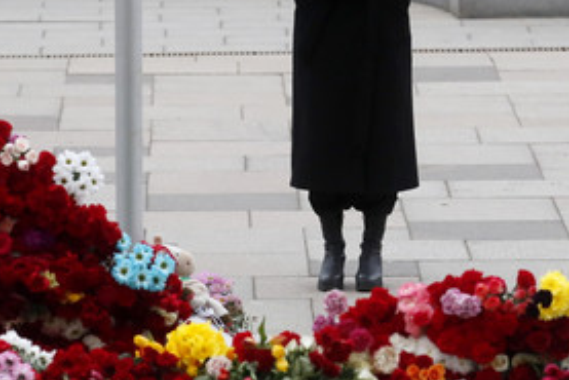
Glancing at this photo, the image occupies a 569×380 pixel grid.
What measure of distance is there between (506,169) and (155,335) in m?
6.06

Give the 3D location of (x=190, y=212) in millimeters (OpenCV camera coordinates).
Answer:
(-364, 87, 17305)

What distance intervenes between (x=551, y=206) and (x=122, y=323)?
501 centimetres

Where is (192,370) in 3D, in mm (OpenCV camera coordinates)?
(-252, 493, 12247)

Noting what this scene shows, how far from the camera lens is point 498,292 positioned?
40.4 feet

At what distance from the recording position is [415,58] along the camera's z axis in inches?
901

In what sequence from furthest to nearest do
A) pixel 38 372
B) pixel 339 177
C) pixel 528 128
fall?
pixel 528 128 → pixel 339 177 → pixel 38 372

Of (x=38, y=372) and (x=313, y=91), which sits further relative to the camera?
(x=313, y=91)

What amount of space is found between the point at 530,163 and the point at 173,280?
6.10 meters

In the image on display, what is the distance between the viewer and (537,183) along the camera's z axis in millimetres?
18312

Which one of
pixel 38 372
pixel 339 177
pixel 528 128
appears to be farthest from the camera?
pixel 528 128

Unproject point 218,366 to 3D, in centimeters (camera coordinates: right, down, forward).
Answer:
(-18, 48, 1212)

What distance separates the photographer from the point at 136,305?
42.1ft

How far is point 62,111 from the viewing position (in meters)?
20.5

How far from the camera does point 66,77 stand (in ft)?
72.0

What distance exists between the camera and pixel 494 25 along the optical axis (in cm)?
2449

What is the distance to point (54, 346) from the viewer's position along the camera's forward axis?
12638mm

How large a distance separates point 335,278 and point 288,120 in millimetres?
5090

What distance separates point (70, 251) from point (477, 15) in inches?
484

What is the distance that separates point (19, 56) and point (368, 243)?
779cm

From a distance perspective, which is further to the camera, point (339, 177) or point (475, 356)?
point (339, 177)

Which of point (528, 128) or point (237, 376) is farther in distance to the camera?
point (528, 128)

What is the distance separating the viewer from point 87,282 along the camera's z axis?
493 inches
